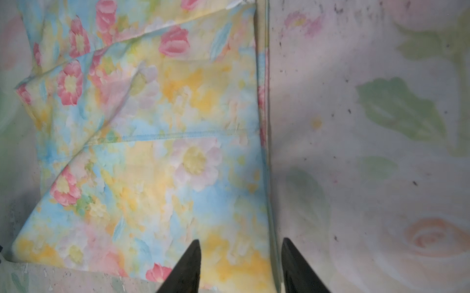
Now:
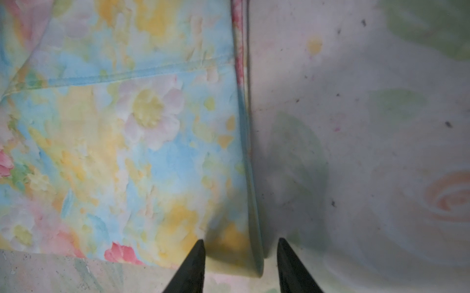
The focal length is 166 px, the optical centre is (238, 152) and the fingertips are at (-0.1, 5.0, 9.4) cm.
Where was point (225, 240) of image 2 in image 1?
[251, 265]
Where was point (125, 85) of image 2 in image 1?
[178, 142]
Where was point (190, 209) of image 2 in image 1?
[223, 238]
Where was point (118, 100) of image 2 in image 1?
[172, 153]
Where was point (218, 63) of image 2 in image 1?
[247, 132]
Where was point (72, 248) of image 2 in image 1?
[117, 267]
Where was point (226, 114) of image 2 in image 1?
[253, 168]
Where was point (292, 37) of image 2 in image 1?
[300, 116]
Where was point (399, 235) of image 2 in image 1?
[389, 267]
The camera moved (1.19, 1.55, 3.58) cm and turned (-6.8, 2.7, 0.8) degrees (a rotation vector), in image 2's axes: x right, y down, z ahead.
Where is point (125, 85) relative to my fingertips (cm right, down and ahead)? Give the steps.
In image 1: (178, 142)
Lens distortion: small
With the camera's turn undone = (178, 142) rotated by (6.8, -2.7, -0.8) degrees = (168, 123)
Shift in x = 168 - 125 = 43 px
Pixels from centre = 168 - 238 = -70 px
Depth = (focal length × move right - pixels from centre × move ahead) / shift = (166 × 1.19 - (-70) × 3.58) / 43 = (197.54 - (-250.6)) / 43 = 448.14 / 43 = 10.4 cm
Right of the camera ≈ -7.1 cm
Down from the camera ≈ -3.9 cm
From the fingertips = (right, down, depth) - fingertips = (-7.1, -3.9, 10.4) - (-0.1, 5.0, 9.4) = (-7.0, -8.9, 1.0) cm
If I closed now, would that point be between the fingertips? no
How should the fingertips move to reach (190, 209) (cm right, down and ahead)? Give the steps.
In image 1: (223, 238)
Lens distortion: small
With the camera's turn undone = (223, 238) rotated by (6.8, -2.7, -0.8) degrees = (217, 215)
Shift in x = 217 - 190 = 27 px
Pixels from centre = 217 - 238 = -21 px
Depth = (focal length × move right - pixels from centre × move ahead) / shift = (166 × 1.19 - (-21) × 3.58) / 27 = (197.54 - (-75.18)) / 27 = 272.72 / 27 = 10.1 cm
Right of the camera ≈ -2.9 cm
Down from the camera ≈ 3.3 cm
From the fingertips = (right, down, depth) - fingertips = (-2.9, 3.3, 10.1) - (-0.1, 5.0, 9.4) = (-2.8, -1.7, 0.7) cm
If I closed now, would that point be between the fingertips? maybe
